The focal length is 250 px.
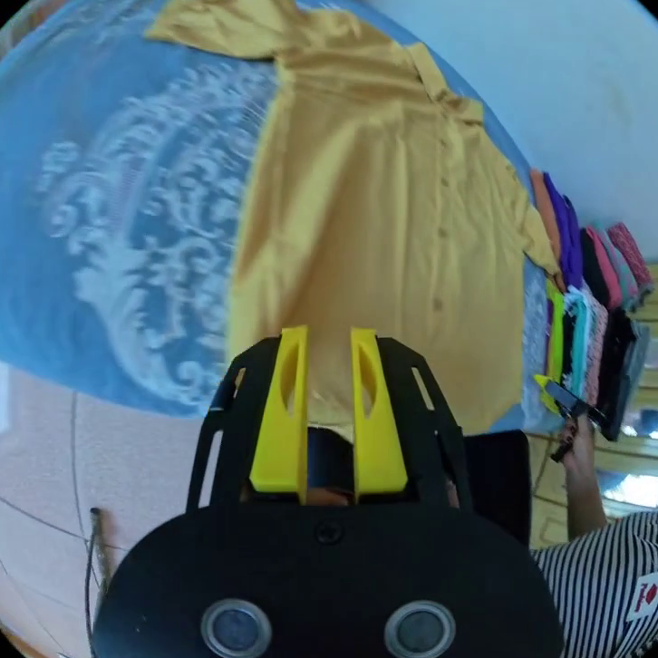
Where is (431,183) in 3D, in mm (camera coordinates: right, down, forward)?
(200, -285, 430)

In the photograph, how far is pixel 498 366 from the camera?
0.51 m

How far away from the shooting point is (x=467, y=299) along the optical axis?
447 millimetres

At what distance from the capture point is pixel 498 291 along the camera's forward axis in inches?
20.36

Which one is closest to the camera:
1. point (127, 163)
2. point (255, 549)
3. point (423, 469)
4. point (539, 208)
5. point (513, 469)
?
point (255, 549)

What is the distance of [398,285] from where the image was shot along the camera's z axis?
354mm

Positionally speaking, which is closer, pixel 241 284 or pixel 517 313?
pixel 241 284

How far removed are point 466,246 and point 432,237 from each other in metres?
0.11

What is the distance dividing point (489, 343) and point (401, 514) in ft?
1.81

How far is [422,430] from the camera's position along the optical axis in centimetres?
7.3

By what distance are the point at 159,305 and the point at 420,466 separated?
10.04 inches

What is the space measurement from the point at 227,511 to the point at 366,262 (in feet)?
1.04

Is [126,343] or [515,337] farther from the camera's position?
[515,337]

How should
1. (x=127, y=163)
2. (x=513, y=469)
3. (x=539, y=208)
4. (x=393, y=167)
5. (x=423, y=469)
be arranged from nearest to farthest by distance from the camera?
(x=423, y=469), (x=127, y=163), (x=393, y=167), (x=513, y=469), (x=539, y=208)

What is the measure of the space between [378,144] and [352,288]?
0.895ft

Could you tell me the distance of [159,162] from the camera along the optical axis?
0.21 metres

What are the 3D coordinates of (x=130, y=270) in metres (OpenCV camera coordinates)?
(-0.196, -0.060, 0.203)

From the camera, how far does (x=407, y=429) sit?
0.07 m

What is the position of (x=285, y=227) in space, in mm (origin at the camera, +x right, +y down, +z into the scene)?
(-50, -115, 276)

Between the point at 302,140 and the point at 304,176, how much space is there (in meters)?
0.06

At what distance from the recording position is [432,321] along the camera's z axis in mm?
392

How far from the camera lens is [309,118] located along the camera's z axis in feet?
0.98
